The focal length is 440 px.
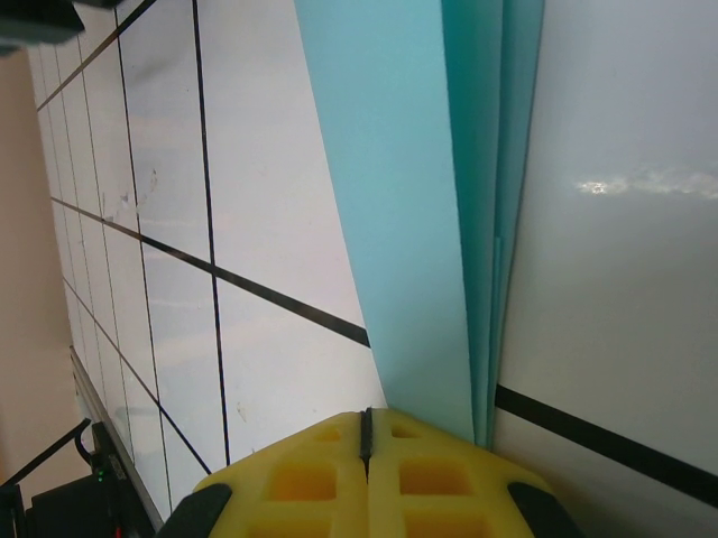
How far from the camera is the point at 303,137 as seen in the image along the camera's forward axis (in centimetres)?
10.6

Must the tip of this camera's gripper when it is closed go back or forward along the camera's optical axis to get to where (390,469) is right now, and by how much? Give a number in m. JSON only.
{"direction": "back", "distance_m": 0.026}

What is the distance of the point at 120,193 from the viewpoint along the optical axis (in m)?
0.258

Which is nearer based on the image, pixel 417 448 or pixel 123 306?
pixel 417 448

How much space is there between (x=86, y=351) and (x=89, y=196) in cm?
23.2

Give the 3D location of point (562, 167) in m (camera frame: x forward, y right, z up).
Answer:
(0.060, 0.028, 0.015)

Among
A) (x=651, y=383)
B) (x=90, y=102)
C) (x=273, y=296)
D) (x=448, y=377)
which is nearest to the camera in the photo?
(x=651, y=383)

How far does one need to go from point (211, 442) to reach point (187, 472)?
55 millimetres

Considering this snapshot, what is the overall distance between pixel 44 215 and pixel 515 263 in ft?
2.176

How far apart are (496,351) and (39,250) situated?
26.31 inches

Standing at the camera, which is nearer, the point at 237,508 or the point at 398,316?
the point at 237,508

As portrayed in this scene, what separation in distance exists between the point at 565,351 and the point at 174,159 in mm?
164

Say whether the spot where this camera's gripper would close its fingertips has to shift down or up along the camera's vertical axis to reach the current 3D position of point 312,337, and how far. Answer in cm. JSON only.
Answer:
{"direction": "up", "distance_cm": 1.8}

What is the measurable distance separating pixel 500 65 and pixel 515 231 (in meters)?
0.024

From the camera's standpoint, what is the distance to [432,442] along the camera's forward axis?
2.96 inches

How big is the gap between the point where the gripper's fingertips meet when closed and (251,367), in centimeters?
6.8

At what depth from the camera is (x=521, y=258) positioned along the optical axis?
2.64 inches

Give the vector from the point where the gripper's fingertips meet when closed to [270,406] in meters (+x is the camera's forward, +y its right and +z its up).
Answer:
(0.049, -0.030, -0.008)

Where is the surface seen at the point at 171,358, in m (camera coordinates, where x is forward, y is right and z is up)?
(0.225, -0.096, -0.043)

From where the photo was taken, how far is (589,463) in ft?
0.208

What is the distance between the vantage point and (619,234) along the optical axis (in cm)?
5.6

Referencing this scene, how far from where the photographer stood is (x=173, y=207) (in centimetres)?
18.7

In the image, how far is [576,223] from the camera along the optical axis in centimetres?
6.0

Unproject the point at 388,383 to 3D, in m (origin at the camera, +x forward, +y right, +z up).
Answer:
(0.090, 0.006, -0.022)

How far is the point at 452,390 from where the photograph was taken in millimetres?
76

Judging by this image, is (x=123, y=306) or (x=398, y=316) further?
(x=123, y=306)

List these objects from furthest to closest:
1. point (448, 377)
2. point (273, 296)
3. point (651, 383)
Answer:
point (273, 296)
point (448, 377)
point (651, 383)
